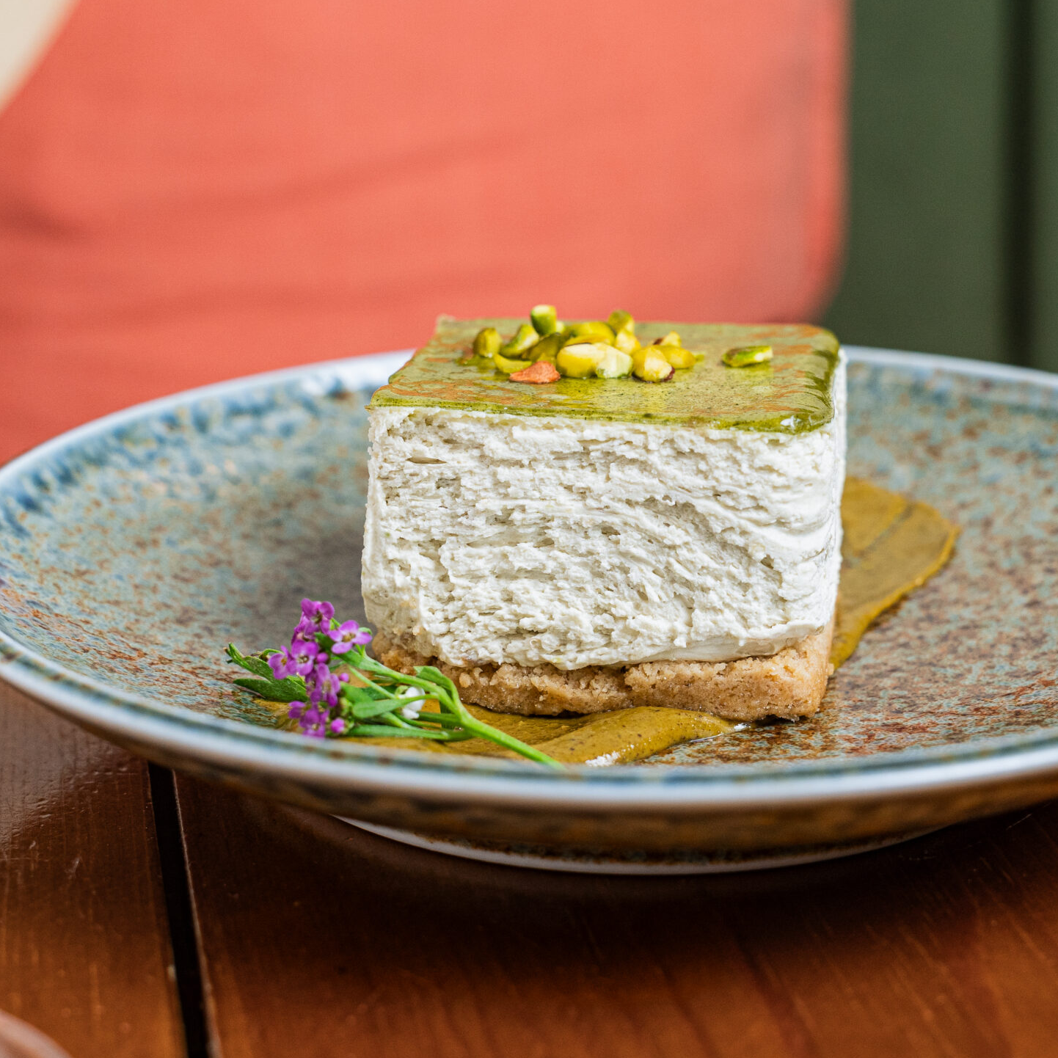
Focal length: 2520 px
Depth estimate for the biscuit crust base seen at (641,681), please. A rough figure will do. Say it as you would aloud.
thirty-seven centimetres
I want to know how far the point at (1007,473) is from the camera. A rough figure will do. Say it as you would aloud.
forty-two centimetres
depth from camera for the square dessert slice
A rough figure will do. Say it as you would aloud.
thirty-seven centimetres
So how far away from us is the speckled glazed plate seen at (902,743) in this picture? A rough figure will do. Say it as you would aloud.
thirty-four centimetres
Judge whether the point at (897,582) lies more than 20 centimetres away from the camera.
yes
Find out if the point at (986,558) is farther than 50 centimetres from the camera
no
